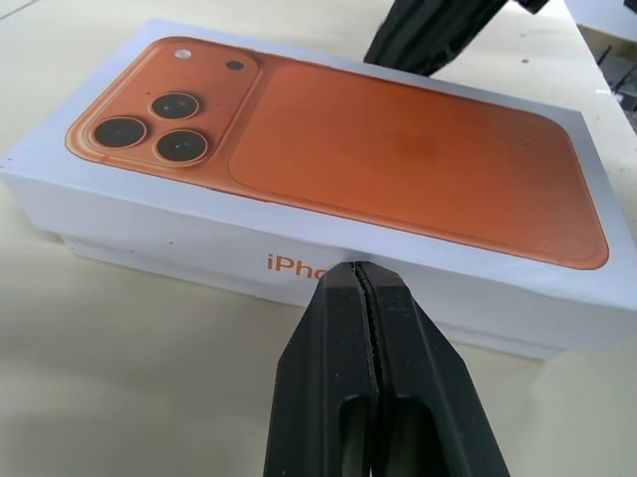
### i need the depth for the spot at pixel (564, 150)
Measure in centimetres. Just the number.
13

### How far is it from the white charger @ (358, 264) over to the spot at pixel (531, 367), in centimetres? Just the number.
Not in this picture.

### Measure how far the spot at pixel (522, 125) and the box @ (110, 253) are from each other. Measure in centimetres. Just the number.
15

